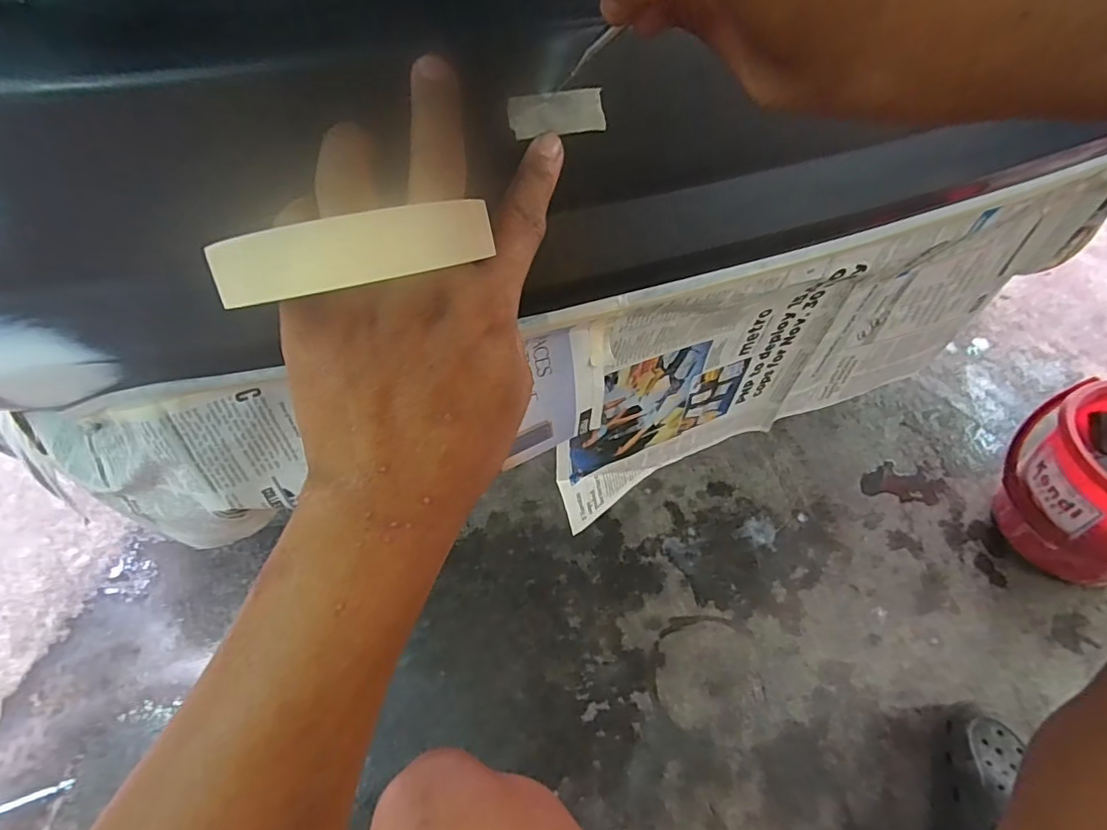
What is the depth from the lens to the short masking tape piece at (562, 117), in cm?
24.4
